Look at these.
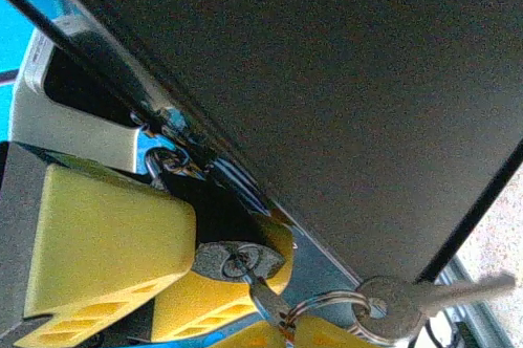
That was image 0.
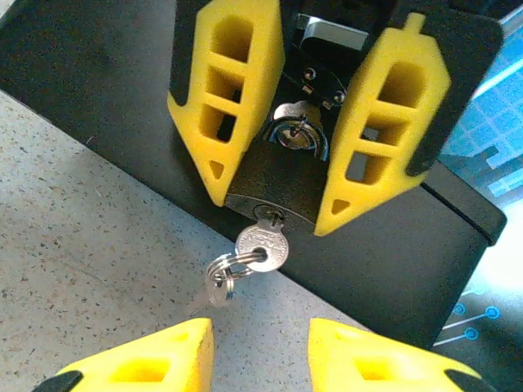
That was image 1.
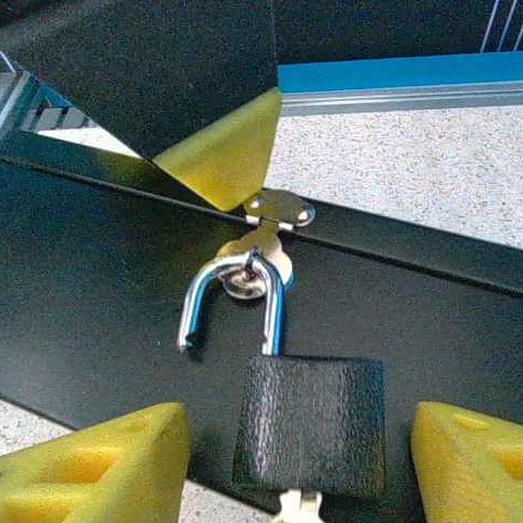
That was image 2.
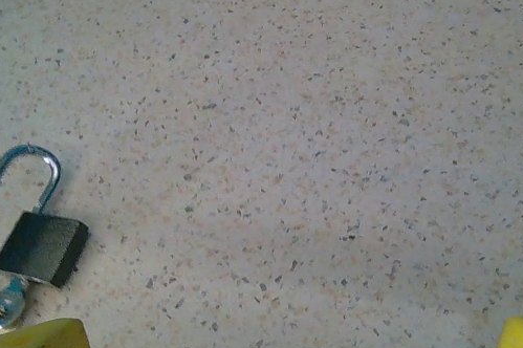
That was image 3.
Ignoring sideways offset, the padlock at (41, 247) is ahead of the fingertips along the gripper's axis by 0.074m.
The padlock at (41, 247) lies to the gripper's left.
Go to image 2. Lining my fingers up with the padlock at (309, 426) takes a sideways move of 0.002m to the right.
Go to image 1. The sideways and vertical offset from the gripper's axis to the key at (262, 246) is 0.001m to the right and 0.013m up.
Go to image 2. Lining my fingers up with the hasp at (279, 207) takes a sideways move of 0.006m to the left.
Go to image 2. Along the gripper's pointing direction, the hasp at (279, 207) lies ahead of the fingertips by 0.056m.
